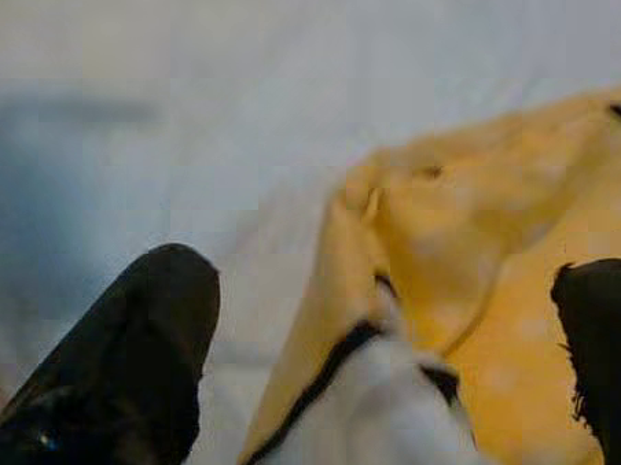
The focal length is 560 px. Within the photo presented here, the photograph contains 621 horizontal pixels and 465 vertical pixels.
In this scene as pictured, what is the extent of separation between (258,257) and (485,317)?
105mm

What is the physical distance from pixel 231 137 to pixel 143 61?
7.9 centimetres

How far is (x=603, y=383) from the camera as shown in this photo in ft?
0.285

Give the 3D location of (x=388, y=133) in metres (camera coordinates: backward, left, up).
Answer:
(-0.294, -0.042, 0.053)

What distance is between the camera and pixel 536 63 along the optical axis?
331mm

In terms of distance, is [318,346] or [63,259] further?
[63,259]

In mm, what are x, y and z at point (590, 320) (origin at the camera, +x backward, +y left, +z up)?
(-92, -48, -15)

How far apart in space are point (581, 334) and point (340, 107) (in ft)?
0.750

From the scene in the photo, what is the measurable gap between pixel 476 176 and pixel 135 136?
0.582ft

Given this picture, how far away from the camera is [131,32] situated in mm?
337

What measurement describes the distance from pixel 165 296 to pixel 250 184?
196 millimetres

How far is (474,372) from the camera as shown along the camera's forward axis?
0.693ft

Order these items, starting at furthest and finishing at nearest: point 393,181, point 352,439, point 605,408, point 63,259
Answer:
point 63,259 → point 393,181 → point 352,439 → point 605,408

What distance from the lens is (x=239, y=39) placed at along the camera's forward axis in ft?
1.101

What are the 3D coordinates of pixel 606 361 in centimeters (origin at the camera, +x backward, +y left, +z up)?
(-8.6, -4.8, -2.1)

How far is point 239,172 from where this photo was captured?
0.281m

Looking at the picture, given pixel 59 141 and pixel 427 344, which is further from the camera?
pixel 59 141

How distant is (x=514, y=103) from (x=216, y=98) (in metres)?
0.168

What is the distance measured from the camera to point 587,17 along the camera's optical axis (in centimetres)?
36.1

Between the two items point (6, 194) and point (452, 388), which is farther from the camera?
point (6, 194)

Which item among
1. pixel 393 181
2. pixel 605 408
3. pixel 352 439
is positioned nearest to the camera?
pixel 605 408

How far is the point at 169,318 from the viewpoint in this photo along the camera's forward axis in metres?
0.081

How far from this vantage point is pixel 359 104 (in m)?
0.306
